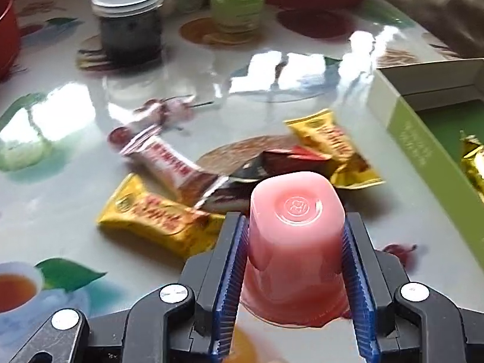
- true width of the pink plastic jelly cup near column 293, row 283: 27 mm.
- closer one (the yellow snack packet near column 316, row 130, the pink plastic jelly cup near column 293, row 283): The pink plastic jelly cup.
